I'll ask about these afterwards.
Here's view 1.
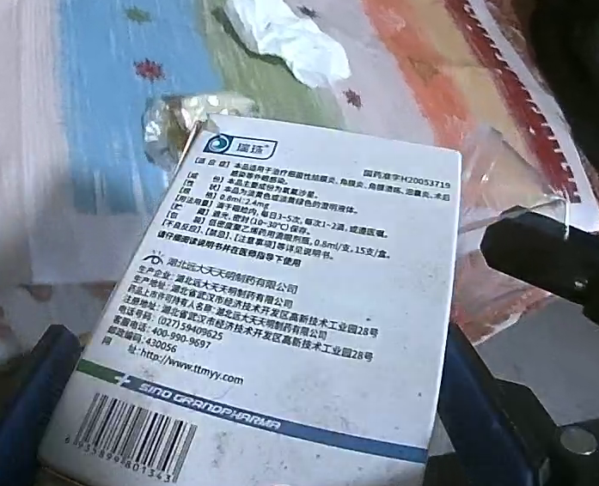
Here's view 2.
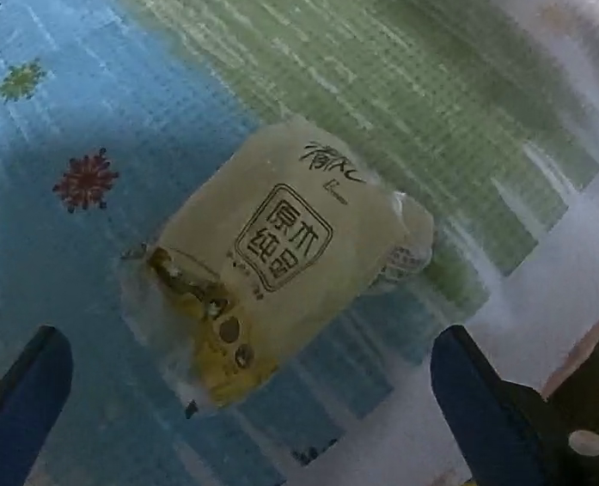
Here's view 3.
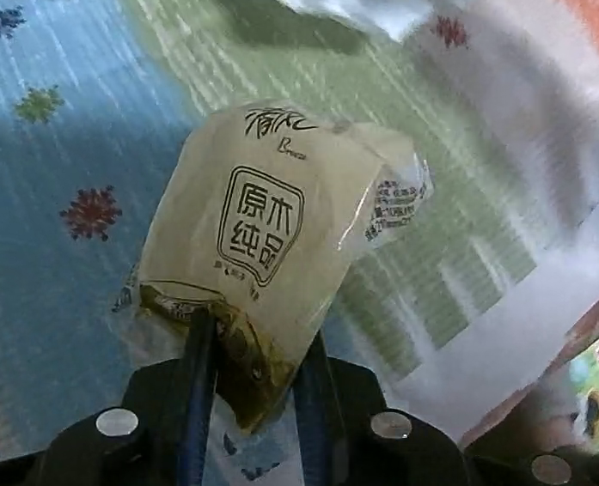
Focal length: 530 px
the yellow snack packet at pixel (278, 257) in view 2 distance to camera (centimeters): 13.0
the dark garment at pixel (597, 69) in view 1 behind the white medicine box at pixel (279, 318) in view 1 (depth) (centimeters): 59.6
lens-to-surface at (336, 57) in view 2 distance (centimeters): 18.3
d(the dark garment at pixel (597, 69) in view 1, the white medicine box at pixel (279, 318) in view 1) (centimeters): 80.9
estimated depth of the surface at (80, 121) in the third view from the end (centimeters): 29.4
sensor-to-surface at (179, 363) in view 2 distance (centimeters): 13.8
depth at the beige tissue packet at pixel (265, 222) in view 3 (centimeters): 11.4
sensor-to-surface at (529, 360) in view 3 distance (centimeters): 21.1
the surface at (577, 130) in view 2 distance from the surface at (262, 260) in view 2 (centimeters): 13.3
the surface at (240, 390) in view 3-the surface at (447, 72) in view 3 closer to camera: surface at (240, 390) in view 3
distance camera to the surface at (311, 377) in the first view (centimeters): 9.6
